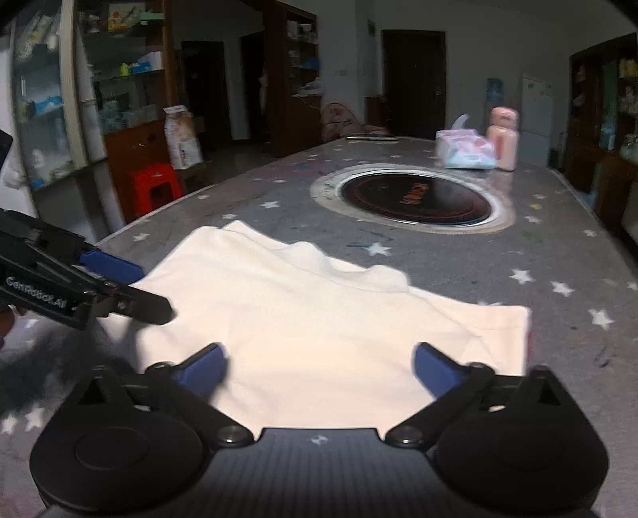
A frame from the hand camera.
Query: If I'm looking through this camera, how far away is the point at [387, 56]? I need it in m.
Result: about 3.646 metres
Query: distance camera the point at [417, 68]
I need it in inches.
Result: about 141.2 inches
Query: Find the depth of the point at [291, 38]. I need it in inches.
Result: about 112.7 inches
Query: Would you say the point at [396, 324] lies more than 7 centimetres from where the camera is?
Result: yep
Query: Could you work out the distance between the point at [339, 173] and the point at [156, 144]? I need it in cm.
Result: about 200.4 centimetres
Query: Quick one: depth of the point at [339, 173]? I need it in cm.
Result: about 51.3 centimetres
